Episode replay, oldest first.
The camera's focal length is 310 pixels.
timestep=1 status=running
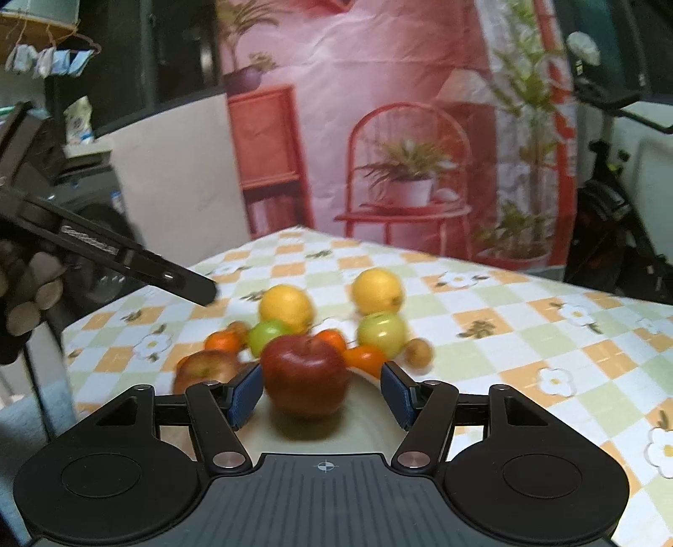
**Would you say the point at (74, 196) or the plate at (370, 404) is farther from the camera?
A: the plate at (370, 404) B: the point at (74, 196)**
B

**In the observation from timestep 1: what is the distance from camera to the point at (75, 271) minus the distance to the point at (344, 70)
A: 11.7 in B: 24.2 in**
A

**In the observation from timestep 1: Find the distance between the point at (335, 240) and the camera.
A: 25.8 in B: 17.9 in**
A

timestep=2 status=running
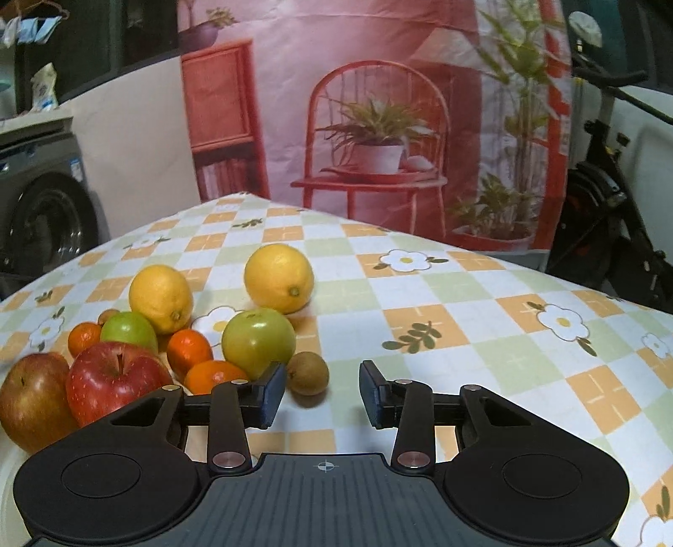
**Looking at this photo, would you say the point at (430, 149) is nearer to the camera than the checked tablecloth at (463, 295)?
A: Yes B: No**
B

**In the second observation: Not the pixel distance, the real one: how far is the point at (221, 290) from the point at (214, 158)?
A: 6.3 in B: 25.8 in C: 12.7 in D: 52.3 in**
B

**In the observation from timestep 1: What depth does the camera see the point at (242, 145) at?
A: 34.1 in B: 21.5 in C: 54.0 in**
A

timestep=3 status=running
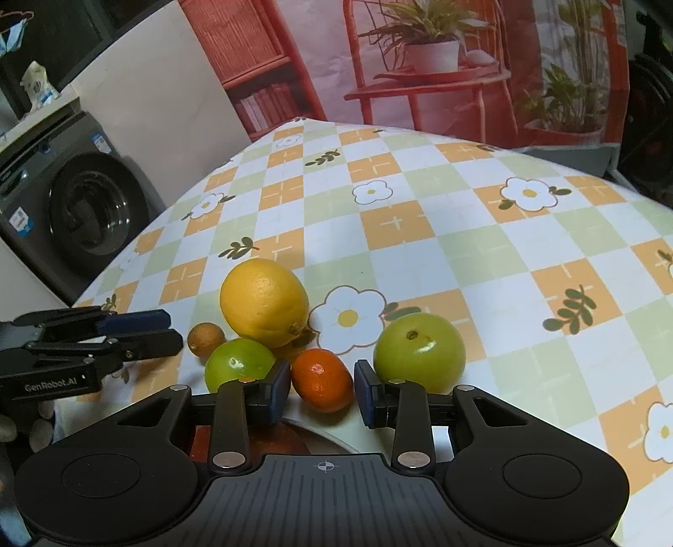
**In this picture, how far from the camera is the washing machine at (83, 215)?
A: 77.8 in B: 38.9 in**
B

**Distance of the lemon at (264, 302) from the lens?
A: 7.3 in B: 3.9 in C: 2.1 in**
A

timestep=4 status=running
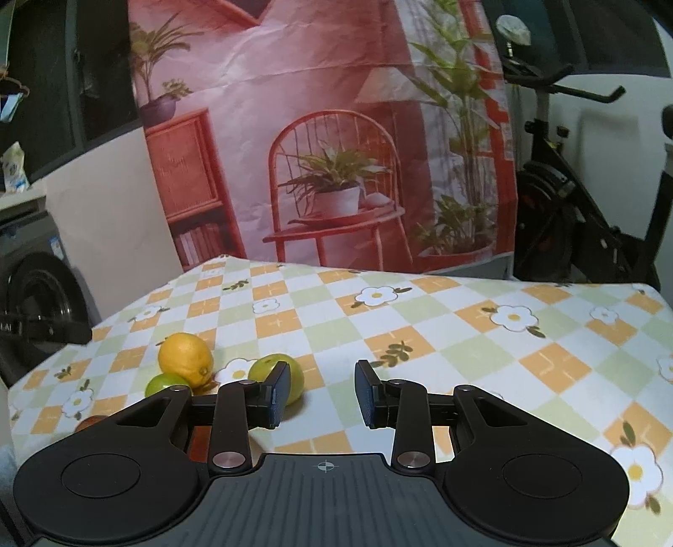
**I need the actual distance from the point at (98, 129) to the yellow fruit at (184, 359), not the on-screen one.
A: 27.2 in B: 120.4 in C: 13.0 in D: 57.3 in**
D

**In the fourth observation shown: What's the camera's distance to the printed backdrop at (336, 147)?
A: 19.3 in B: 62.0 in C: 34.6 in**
C

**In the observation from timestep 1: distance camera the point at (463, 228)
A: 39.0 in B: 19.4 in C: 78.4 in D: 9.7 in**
A

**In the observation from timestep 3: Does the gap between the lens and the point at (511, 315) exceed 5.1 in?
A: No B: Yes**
B

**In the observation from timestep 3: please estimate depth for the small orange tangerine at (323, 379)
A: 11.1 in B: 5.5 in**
B

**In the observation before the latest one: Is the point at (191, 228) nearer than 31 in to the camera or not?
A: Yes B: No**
A

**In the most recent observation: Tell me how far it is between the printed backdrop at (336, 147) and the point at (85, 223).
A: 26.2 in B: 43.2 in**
B

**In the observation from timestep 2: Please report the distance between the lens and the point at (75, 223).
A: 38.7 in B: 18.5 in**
A

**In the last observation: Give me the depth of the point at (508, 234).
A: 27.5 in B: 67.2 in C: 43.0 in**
C

